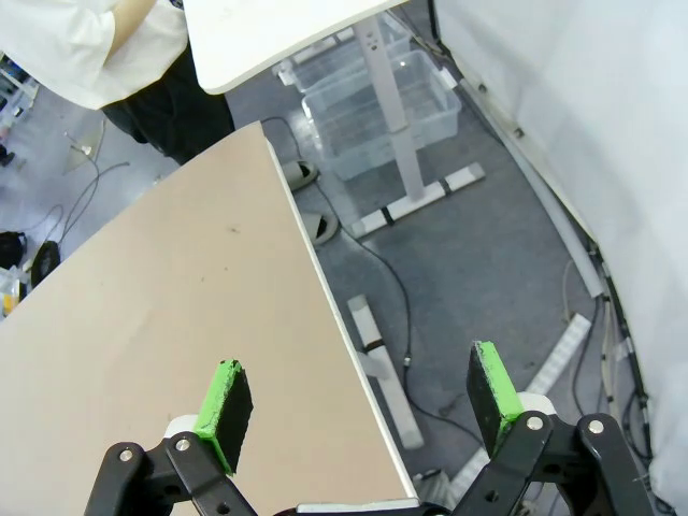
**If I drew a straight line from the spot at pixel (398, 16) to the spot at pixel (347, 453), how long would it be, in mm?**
about 1978 mm

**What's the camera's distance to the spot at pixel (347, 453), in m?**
about 0.313 m

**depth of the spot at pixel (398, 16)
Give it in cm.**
about 166.6 cm

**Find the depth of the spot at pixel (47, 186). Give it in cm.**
about 217.3 cm

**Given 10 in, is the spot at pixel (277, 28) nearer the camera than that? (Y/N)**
N

